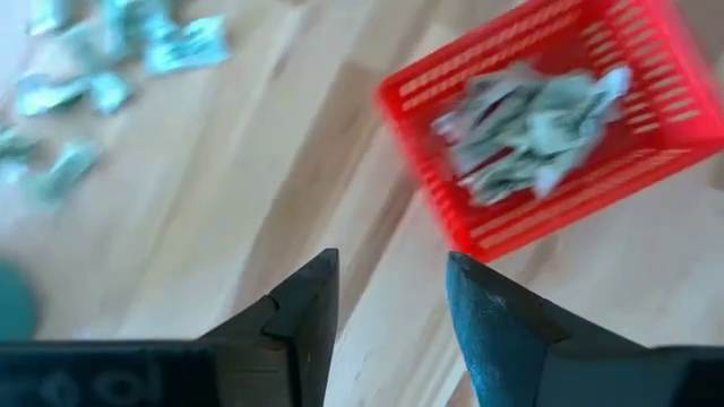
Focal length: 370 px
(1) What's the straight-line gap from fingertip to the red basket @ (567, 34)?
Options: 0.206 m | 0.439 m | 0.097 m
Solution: 0.206 m
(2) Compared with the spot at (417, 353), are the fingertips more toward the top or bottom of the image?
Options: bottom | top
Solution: top
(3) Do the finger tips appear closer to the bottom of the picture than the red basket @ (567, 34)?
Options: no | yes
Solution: yes
